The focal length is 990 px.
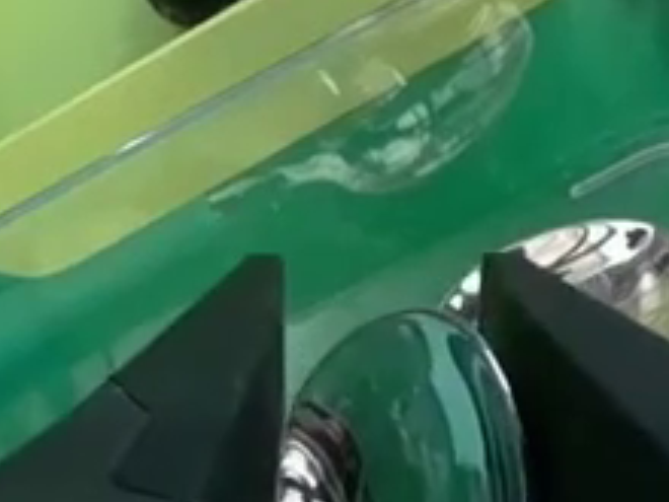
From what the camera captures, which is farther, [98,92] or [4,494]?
[98,92]

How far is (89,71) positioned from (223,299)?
0.191 meters

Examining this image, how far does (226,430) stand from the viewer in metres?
0.069

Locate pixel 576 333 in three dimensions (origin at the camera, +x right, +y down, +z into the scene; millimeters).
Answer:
(21, 7, 86)

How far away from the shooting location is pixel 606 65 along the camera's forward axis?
230mm

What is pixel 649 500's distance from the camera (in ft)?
0.235

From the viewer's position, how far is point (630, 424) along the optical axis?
7.2 cm

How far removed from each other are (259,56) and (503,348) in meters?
0.113

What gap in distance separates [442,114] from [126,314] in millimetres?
90

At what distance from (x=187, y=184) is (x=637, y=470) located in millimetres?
175

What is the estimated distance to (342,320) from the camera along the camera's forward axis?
0.747 feet

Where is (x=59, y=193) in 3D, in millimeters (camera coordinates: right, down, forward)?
(-58, -12, 205)

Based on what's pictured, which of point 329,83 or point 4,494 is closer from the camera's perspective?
point 4,494

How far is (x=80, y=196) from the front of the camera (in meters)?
0.215

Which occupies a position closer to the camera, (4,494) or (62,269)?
(4,494)

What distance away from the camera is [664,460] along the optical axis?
68mm

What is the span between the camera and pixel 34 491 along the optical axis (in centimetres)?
6.1
